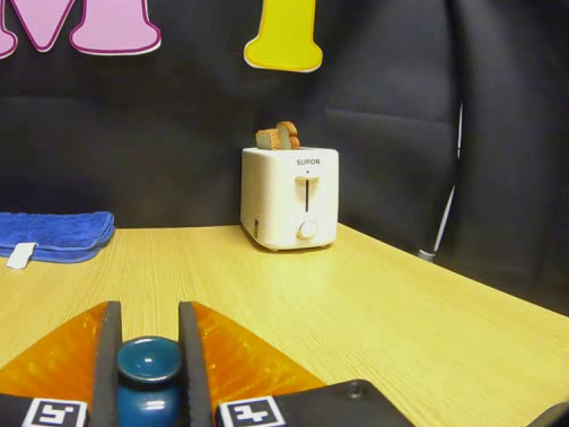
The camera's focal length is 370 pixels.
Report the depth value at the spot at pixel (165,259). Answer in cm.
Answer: 52.5
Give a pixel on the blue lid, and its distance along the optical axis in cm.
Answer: (148,389), 9.7 centimetres
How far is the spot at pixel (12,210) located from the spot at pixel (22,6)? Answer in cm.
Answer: 45.6
